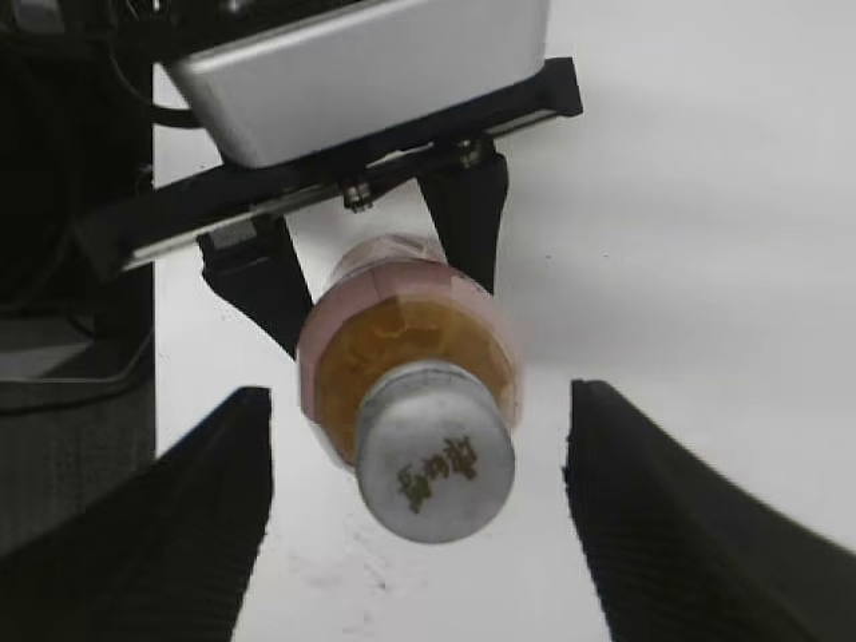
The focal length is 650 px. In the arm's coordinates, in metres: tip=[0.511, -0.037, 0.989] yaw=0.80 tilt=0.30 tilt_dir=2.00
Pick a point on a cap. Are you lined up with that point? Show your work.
Cap: pixel (435, 468)
Where the gripper would land: (425, 434)
Offset right in the image ≈ 0.001 m
Offset up in the image ≈ -0.004 m
Image right, in the arm's axes = (cos(yaw), sin(yaw)) = (cos(0.80), sin(0.80)) = (0.697, 0.717)
Image up, in the arm's axes = (-sin(yaw), cos(yaw)) = (-0.717, 0.697)
Move = offset right × image right + offset up × image up = 0.001 × (0.697, 0.717) + (-0.004) × (-0.717, 0.697) = (0.004, -0.002) m
Target = tip + move = (0.511, -0.037) + (0.004, -0.002) = (0.515, -0.039) m
Length of the move = √(0.004² + (-0.002)²) = 0.004 m
Lined up (within 0.02 m)? 0.004 < 0.02, so yes
